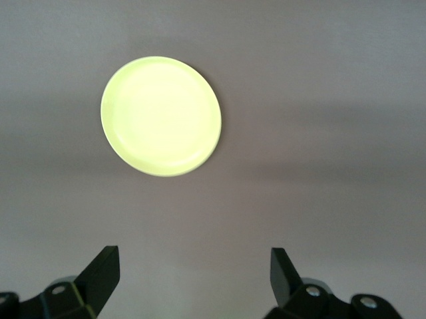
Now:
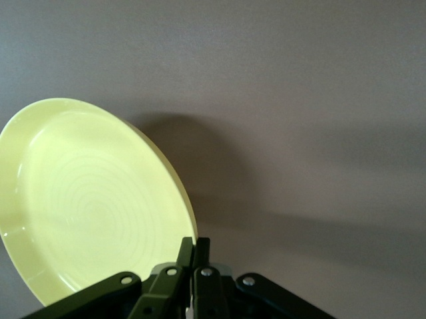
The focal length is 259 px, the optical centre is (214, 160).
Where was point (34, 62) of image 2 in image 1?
[48, 25]
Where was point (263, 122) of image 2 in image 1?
[210, 57]
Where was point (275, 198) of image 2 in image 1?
[220, 100]
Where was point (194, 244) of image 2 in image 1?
on the gripper
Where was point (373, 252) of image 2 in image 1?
[271, 122]
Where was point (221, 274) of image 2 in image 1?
on the gripper
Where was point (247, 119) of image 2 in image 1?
[201, 56]
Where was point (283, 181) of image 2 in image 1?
[224, 89]
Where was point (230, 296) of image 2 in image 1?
on the gripper
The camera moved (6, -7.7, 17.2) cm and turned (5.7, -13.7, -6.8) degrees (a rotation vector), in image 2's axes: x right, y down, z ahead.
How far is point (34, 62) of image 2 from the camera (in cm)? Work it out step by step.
In image 1: (48, 25)
Lens distortion: small
With the camera's turn undone = (48, 25) rotated by (-5.7, 13.7, 6.8) degrees = (143, 55)
Disparity in x = 143 - 34 = 109 px
Pixels from centre = 143 - 214 = -71 px
Depth = (focal length × move right - pixels from centre × move ahead) / disparity = (259 × 6 - (-71) × 17.2) / 109 = (1554 - (-1221.2)) / 109 = 2775.2 / 109 = 25.5 cm
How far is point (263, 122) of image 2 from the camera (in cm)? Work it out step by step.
In image 1: (210, 57)
Lens distortion: small
With the camera's turn undone = (210, 57) rotated by (-5.7, 13.7, 6.8) degrees = (283, 87)
Disparity in y = 87 - 122 = -35 px
Pixels from centre = 87 - 160 = -73 px
Depth = (focal length × move down - pixels from centre × move ahead) / disparity = (259 × (-7.7) - (-73) × 17.2) / (-35) = (-1994.3 - (-1255.6)) / (-35) = -738.7 / (-35) = 21.1 cm
